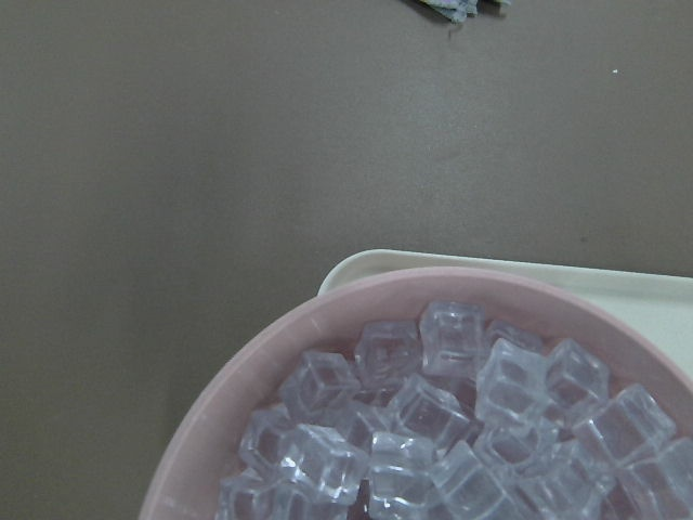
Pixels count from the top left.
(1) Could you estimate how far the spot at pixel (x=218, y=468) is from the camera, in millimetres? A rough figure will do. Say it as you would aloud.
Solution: one hundred eighty-five millimetres
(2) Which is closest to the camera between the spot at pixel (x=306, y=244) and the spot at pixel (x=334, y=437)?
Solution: the spot at pixel (x=334, y=437)
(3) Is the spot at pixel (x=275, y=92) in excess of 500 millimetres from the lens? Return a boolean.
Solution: false
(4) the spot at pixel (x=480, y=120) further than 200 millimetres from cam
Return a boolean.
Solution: true
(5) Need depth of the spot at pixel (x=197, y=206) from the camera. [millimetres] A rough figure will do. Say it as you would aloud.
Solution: two hundred ninety-two millimetres
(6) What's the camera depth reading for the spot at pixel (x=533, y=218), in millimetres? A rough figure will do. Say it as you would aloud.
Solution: two hundred ninety-four millimetres
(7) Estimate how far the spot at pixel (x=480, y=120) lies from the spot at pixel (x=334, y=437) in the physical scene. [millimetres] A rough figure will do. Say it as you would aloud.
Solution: two hundred sixteen millimetres
